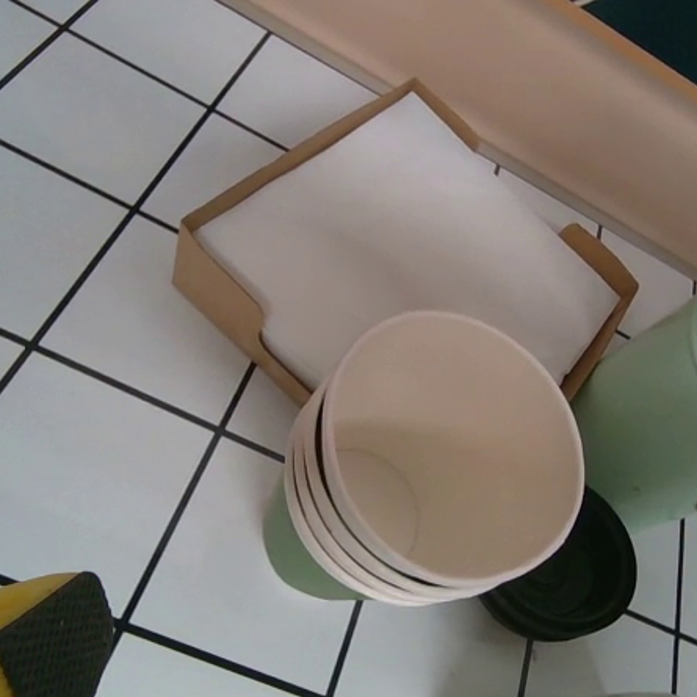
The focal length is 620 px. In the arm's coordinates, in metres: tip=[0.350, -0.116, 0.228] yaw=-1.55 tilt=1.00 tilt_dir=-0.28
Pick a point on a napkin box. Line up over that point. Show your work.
Napkin box: at (386, 235)
Going straight down, the gripper lands at: (200, 662)
Error right in the picture ≈ 0.067 m
Error up in the picture ≈ 0.227 m
Picture right, in the arm's axes = (cos(yaw), sin(yaw)) = (cos(-1.55), sin(-1.55)) = (0.021, -1.000)
Picture up, in the arm's axes = (-sin(yaw), cos(yaw)) = (1.000, 0.021)
Move = error right * picture right + error up * picture up = 0.067 * (0.021, -1.000) + 0.227 * (1.000, 0.021) = (0.228, -0.062) m
New position = tip + move = (0.350, -0.116) + (0.228, -0.062) = (0.578, -0.178) m
Length of the move = sqrt(0.228^2 + (-0.062)^2) = 0.236 m
Already lined up (within 0.02 m)? 0.236 >= 0.02, so no
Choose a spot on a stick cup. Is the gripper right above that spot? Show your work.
Stick cup: at (683, 423)
Going straight down, the gripper lands at: (200, 662)
Error right in the picture ≈ 0.190 m
Error up in the picture ≈ 0.102 m
Picture right, in the arm's axes = (cos(yaw), sin(yaw)) = (cos(-1.55), sin(-1.55)) = (0.021, -1.000)
Picture up, in the arm's axes = (-sin(yaw), cos(yaw)) = (1.000, 0.021)
Move = error right * picture right + error up * picture up = 0.190 * (0.021, -1.000) + 0.102 * (1.000, 0.021) = (0.106, -0.188) m
New position = tip + move = (0.350, -0.116) + (0.106, -0.188) = (0.456, -0.304) m
Length of the move = sqrt(0.106^2 + (-0.188)^2) = 0.216 m
Lined up (within 0.02 m)? 0.216 >= 0.02, so no
